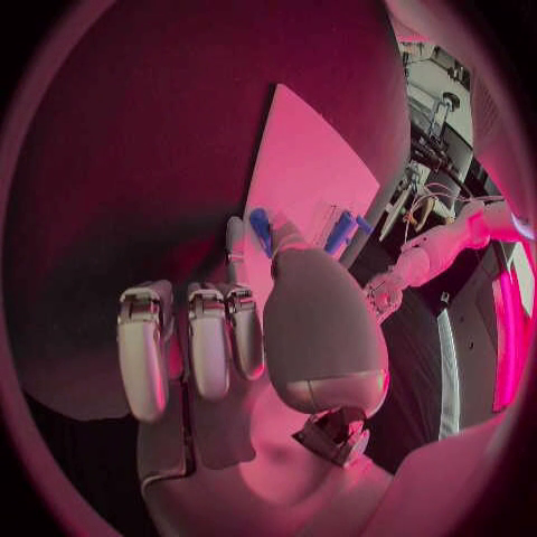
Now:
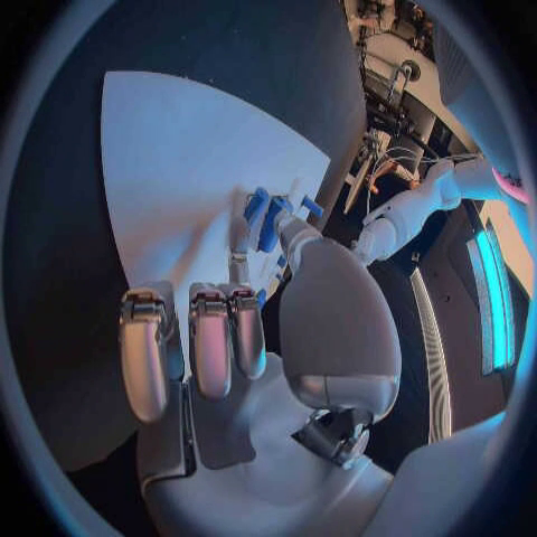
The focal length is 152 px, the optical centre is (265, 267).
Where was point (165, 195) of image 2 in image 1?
[284, 183]
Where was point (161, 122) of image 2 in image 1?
[296, 131]
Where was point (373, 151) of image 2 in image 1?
[412, 183]
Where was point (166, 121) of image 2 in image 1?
[299, 132]
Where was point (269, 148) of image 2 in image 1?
[344, 170]
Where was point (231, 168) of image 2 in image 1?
[322, 179]
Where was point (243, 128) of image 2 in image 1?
[334, 152]
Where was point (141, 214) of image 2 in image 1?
[267, 190]
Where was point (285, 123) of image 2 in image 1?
[356, 153]
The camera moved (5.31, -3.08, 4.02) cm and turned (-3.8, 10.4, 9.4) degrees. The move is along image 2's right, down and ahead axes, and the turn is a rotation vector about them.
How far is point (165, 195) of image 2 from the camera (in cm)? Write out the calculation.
Same point in image 1: (284, 183)
Lens distortion: too large to triangulate
Depth by eye ≈ 8.7 cm
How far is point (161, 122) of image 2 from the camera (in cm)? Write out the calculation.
Same point in image 1: (296, 131)
Lens distortion: too large to triangulate
Depth by eye ≈ 6.1 cm
